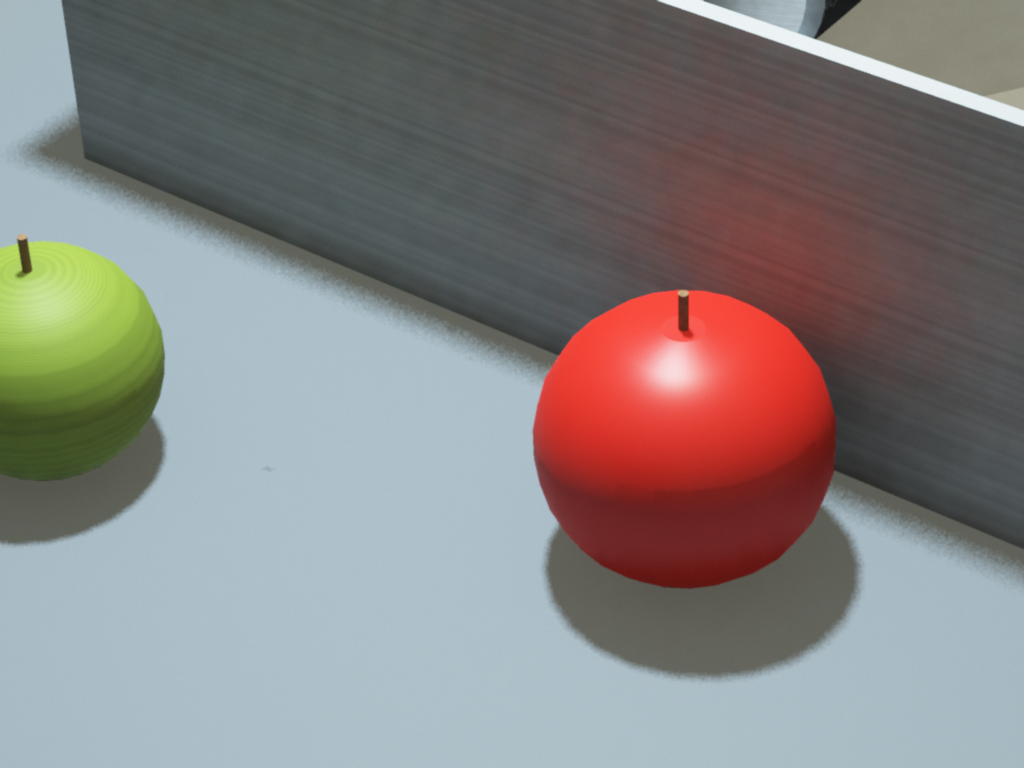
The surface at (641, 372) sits seventy-three centimetres from the camera.
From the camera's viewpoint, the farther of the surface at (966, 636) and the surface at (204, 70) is the surface at (204, 70).
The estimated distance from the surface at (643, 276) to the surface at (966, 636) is thirteen centimetres.
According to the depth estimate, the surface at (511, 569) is seventy-eight centimetres from the camera.
